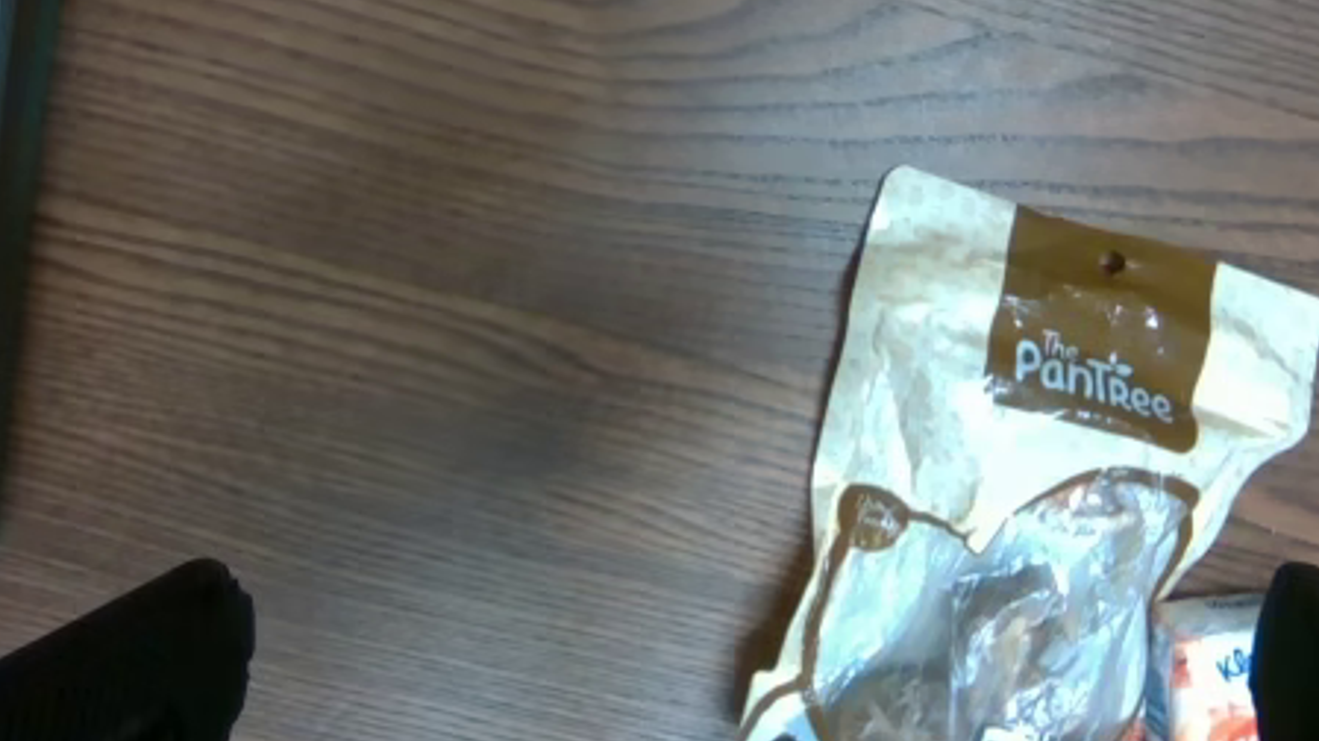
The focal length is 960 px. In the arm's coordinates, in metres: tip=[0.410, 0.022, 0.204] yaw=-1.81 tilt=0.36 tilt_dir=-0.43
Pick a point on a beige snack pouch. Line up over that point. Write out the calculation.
Beige snack pouch: at (1076, 374)
Spot straight below the gripper: (689, 318)
Offset right in the picture ≈ 0.116 m
Offset up in the picture ≈ -0.013 m
Picture right, in the arm's axes = (cos(yaw), sin(yaw)) = (cos(-1.81), sin(-1.81)) = (-0.237, -0.972)
Picture up, in the arm's axes = (-sin(yaw), cos(yaw)) = (0.972, -0.237)
Move = offset right × picture right + offset up × picture up = 0.116 × (-0.237, -0.972) + (-0.013) × (0.972, -0.237) = (-0.040, -0.110) m
Goal = tip + move = (0.410, 0.022) + (-0.040, -0.110) = (0.370, -0.088) m
Length of the move = √((-0.040)² + (-0.110)²) = 0.117 m
Lined up already (within 0.02 m)? 0.117 ≥ 0.02, so no
